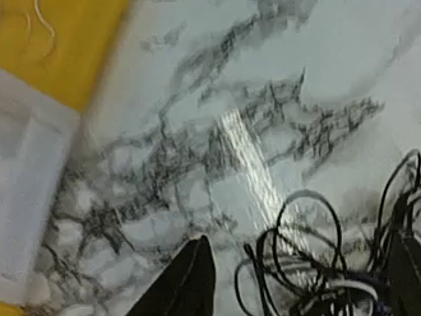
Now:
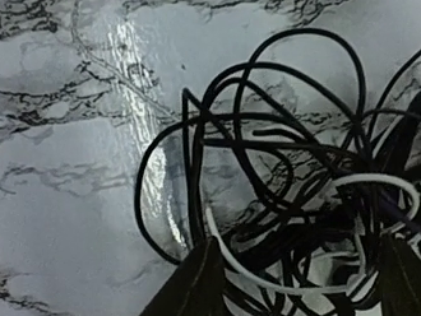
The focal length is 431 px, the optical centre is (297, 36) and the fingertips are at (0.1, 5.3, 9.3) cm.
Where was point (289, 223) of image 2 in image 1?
[322, 298]
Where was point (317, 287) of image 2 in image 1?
out of view
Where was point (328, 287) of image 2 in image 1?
out of view
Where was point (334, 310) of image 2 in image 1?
out of view
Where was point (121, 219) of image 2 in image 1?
[232, 306]
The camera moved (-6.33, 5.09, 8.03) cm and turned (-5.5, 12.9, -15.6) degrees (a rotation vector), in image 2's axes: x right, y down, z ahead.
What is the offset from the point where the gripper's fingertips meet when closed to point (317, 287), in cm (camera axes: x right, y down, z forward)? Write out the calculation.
Match in image 1: out of view, so can't triangulate
Depth ≈ 13.0 cm
Right of the camera ≈ 0.7 cm
Down from the camera ≈ 8.6 cm
From the fingertips = (right, down, depth) - fingertips = (0.7, 8.6, 13.0) - (0.1, 5.3, 9.3) = (0.6, 3.3, 3.7) cm
Between the fingers? no
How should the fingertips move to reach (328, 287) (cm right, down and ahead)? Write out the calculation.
Match in image 1: out of view, so can't triangulate
Depth ≈ 13.1 cm
Right of the camera ≈ 1.1 cm
Down from the camera ≈ 8.6 cm
From the fingertips = (right, down, depth) - fingertips = (1.1, 8.6, 13.1) - (0.1, 5.3, 9.3) = (1.0, 3.3, 3.8) cm
Between the fingers? no
